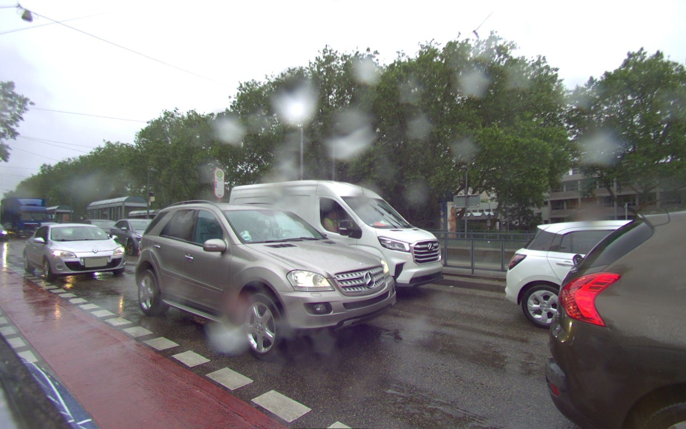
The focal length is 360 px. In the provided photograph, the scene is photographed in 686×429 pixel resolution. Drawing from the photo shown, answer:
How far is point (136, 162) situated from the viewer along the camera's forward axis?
2367 inches

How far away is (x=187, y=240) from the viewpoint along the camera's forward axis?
4.81m

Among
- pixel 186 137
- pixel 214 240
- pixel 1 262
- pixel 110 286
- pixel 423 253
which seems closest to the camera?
pixel 214 240

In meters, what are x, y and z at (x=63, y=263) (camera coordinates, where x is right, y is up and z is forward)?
(-6.83, -1.22, 8.88)

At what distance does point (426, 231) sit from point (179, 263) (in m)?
4.84

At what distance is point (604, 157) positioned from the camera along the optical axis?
4105 centimetres

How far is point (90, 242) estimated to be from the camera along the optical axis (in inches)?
373

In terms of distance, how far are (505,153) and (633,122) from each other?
22.0 m

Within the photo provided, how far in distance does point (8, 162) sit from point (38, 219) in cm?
899

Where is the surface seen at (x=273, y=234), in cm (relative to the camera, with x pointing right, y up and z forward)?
(-89, -28, 496)

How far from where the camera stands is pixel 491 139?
31.4 m

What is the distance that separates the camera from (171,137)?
198 feet

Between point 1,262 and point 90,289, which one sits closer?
point 90,289

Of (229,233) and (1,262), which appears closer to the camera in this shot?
(229,233)

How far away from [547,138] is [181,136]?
47.0 metres

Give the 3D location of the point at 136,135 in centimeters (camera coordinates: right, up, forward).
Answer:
(-4072, 1526, 7217)

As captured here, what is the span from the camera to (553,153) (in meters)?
33.0

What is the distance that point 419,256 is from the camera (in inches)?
266

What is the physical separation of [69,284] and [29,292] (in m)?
1.13

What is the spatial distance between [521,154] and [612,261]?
1277 inches

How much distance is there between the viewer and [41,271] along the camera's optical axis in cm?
960

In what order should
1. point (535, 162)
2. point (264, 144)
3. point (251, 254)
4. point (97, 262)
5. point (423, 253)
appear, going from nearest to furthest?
point (251, 254)
point (423, 253)
point (97, 262)
point (535, 162)
point (264, 144)

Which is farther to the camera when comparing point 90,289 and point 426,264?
point 90,289
